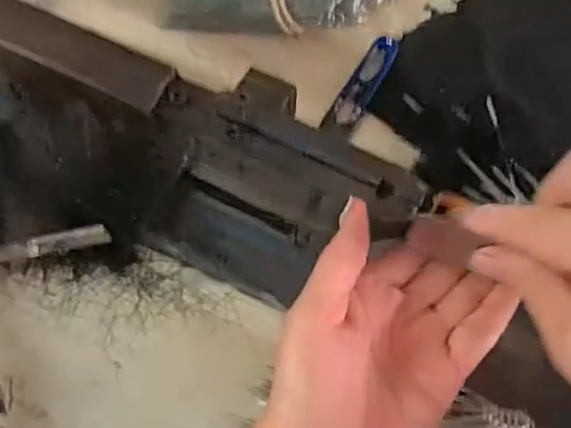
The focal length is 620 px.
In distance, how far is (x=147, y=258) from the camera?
46.7 centimetres

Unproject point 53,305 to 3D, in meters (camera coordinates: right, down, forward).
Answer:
(-0.169, 0.069, 0.454)

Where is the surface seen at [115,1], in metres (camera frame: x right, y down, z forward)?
(-0.143, -0.176, 0.549)

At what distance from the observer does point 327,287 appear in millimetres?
266

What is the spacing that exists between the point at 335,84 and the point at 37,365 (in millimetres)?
309

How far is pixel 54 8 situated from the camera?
55.4cm

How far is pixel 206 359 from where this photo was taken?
0.44 metres

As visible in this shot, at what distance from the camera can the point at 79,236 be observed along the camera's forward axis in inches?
15.58

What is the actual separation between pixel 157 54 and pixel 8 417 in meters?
0.31

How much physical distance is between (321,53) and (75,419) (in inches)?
13.26

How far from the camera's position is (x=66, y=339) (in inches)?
17.49

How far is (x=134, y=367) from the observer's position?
43.8 centimetres

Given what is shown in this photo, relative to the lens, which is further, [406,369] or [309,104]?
[309,104]

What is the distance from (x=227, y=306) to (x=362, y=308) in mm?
188

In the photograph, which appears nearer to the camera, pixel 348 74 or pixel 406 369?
pixel 406 369

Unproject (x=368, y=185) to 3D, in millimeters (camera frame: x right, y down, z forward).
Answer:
(41, -12, 309)

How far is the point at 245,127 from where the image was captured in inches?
12.66

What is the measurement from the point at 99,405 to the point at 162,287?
9.4cm

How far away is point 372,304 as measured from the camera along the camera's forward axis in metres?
0.28

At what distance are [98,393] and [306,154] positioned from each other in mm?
240
